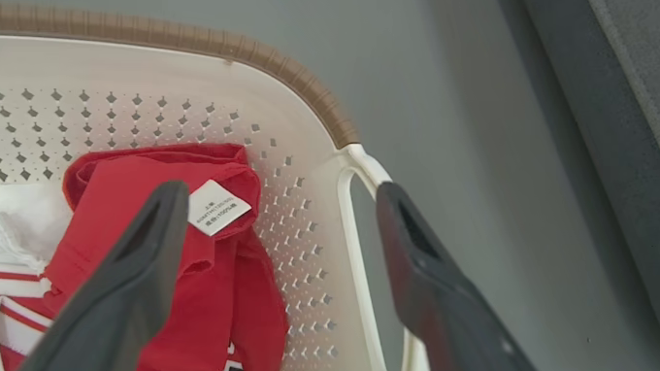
Calculate the distance from the surface at 367,36 to the surface at 544,34. Tell me briefly.
The distance separating the surface at 367,36 and the surface at 544,34 is roughly 21.2cm.

I'm checking: the surface at 544,34 further than 100cm from the camera? (Y/N)
N

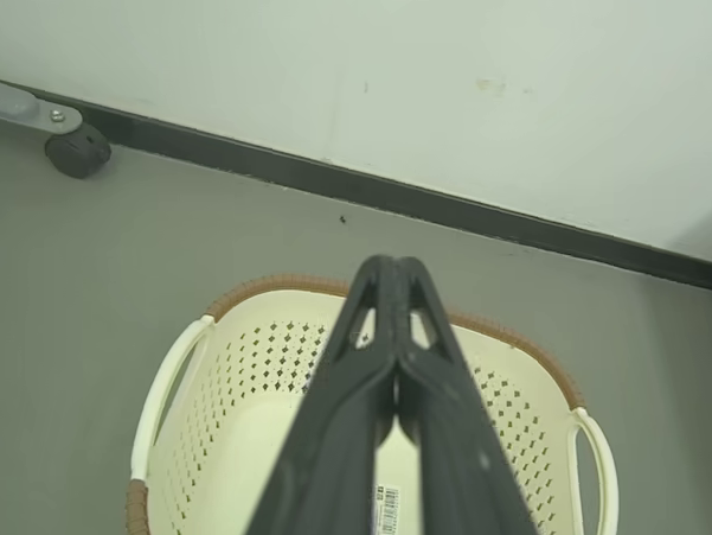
Calculate the distance from the surface at 281,31 to the surface at 141,470. Tell me briefly.
The distance separating the surface at 281,31 and the surface at 141,470 is roughly 44.1cm.

I'm checking: the surface at 281,31 further than 130cm from the camera? (Y/N)
N

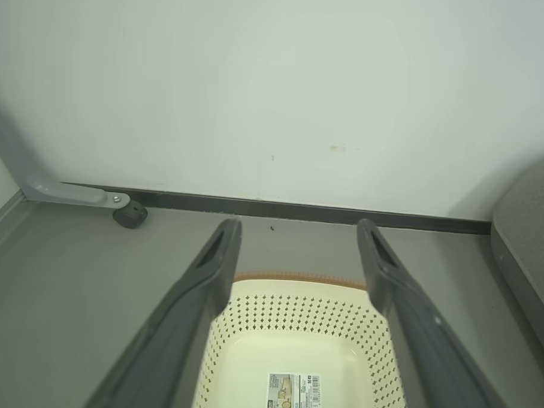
Calculate the distance from the surface at 251,366 to the surface at 233,96. Tell me briefly.
The distance separating the surface at 251,366 and the surface at 233,96 is roughly 46.4cm.

I'm checking: the surface at 251,366 further than 120cm from the camera? (Y/N)
N

